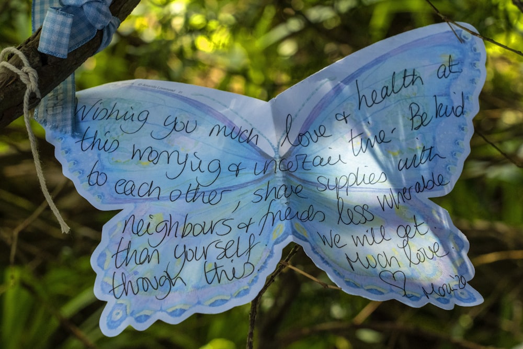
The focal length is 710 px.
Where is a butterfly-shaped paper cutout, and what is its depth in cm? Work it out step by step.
Position in the image: (282, 180)
Edges: (100, 209), (467, 146)
Size in the image = √((467 − 100)² + (209 − 146)²) = 372 px
Real size ≈ 22.5 cm
Distance from the camera = focal length × real size ÷ size in the image = 710 × 22.5 ÷ 372 = 42.9 cm
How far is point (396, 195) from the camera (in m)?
0.428
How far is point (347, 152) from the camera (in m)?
0.435
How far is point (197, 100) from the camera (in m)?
0.445
